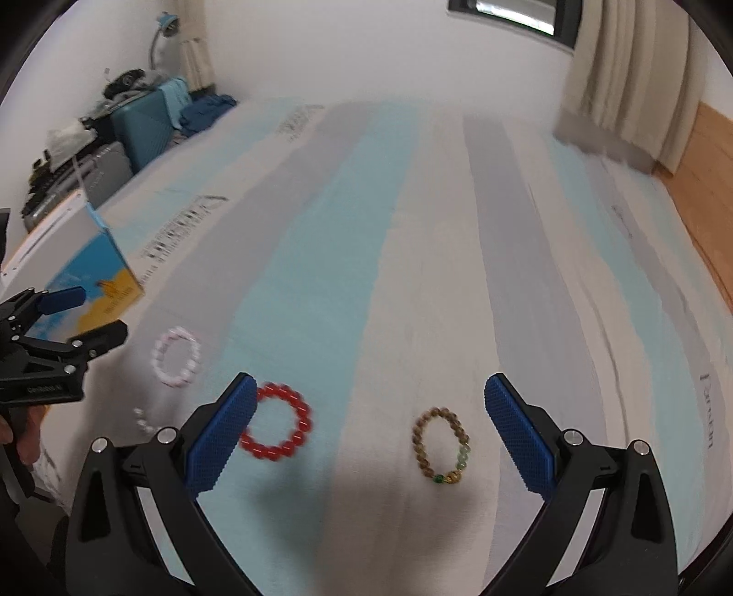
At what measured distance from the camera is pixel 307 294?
12.88 inches

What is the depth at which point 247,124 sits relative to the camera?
767mm

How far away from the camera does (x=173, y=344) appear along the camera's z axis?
0.862 feet

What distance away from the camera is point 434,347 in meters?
0.28

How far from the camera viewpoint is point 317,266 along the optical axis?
36.0 cm

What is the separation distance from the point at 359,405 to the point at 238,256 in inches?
10.57

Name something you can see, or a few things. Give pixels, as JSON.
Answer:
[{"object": "teal suitcase", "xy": [142, 124]}, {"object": "brown bead bracelet", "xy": [441, 445]}]

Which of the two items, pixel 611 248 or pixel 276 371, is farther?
pixel 611 248

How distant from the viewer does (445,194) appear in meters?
0.51

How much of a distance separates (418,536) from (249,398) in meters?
0.18

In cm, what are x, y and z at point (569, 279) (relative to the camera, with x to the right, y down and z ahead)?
(31.0, -3.1, 37.1)

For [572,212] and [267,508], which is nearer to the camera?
[267,508]

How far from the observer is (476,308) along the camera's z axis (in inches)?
12.70

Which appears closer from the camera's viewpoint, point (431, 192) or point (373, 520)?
point (373, 520)

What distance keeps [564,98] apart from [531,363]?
3.239 feet

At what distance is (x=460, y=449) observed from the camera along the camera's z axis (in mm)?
212

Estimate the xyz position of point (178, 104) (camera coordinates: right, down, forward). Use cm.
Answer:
(-78.3, -77.8, 72.1)

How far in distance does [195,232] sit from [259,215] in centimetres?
11.9
